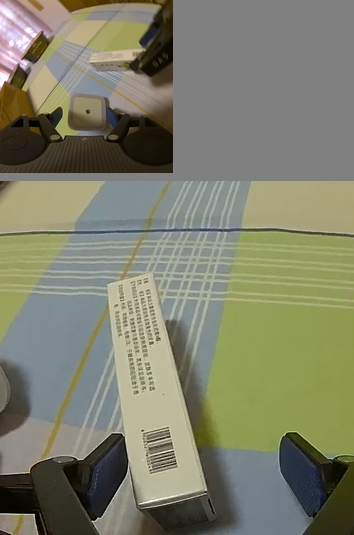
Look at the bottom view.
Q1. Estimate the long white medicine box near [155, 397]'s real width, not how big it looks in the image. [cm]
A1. Approx. 2.7 centimeters

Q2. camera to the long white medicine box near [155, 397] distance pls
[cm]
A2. Approx. 16.1 centimeters

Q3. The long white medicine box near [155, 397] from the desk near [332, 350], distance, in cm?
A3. Approx. 10.8 centimeters

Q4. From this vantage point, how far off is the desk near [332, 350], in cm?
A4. Approx. 21.2 centimeters

